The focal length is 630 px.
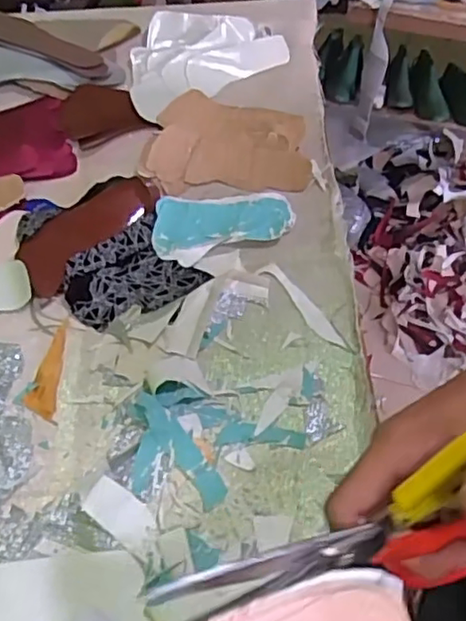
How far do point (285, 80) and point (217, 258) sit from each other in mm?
342

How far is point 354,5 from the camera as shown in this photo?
1186 mm

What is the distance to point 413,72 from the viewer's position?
1529 mm

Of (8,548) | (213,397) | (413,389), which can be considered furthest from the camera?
(413,389)

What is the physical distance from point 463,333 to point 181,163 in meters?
0.994

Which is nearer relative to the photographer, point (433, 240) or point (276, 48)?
point (276, 48)

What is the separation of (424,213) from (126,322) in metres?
1.226

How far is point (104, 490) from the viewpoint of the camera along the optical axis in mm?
646

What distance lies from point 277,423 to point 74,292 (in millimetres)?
286

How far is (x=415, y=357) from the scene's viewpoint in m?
1.558

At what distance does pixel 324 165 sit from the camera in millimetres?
855

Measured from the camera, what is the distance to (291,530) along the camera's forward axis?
64.3 centimetres

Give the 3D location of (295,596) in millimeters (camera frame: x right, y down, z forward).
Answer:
(26, 118, 264)

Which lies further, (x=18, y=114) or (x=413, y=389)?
(x=413, y=389)

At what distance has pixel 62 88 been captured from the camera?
924 millimetres

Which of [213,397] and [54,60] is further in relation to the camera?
[54,60]

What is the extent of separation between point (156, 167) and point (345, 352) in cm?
35.5

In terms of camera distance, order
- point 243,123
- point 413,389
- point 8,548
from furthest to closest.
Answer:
point 413,389 → point 243,123 → point 8,548

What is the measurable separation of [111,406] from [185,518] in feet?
0.490

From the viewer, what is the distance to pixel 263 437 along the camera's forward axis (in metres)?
0.688

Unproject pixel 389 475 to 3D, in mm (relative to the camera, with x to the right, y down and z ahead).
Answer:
(73, 77, 294)

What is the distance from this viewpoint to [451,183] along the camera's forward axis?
1763 mm

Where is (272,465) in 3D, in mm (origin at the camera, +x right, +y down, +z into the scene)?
(43, 164, 675)
